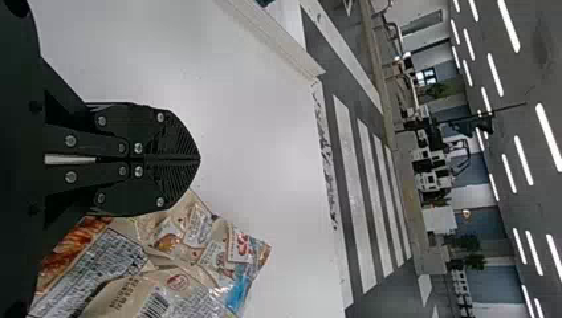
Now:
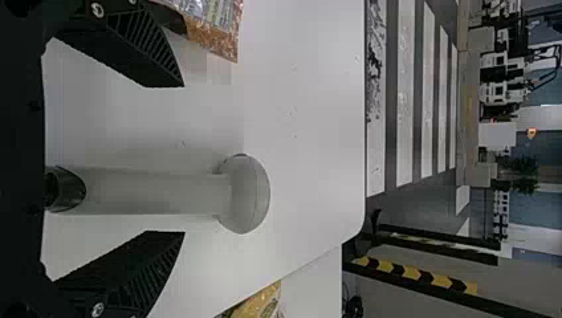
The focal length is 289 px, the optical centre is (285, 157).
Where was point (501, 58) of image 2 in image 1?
[426, 152]
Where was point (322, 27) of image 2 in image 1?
[305, 253]
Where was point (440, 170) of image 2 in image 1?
[399, 263]
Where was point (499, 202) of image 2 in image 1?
[457, 281]
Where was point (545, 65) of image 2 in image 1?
[459, 153]
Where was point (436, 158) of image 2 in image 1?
[393, 252]
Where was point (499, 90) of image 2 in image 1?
[430, 179]
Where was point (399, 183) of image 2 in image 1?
[366, 288]
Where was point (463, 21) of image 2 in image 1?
[390, 128]
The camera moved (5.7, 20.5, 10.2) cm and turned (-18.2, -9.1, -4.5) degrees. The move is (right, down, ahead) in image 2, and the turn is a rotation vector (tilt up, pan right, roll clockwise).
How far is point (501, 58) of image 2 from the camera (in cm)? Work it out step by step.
Same point in image 1: (426, 152)
Lens distortion: small
With the camera's turn undone = (426, 152) rotated by (18.2, 9.1, 4.5) degrees = (502, 66)
Parallax in y = 66 − 58 = 8 px, too small to triangulate
Depth by eye ≈ 722.0 cm
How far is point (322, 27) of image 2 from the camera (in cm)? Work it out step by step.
Same point in image 1: (305, 253)
Lens distortion: small
With the camera's turn undone = (305, 253) rotated by (18.2, 9.1, 4.5) degrees = (346, 162)
Parallax in y = 162 − 27 = 135 px
Pixels from centre = 162 − 157 = 5 px
Depth = (focal length × move down − pixels from centre × move ahead) ÷ parallax = (289 × 20.5 − 5 × 10.2) ÷ 135 = (5924.5 − 51) ÷ 135 = 5873.5 ÷ 135 = 43.5 cm
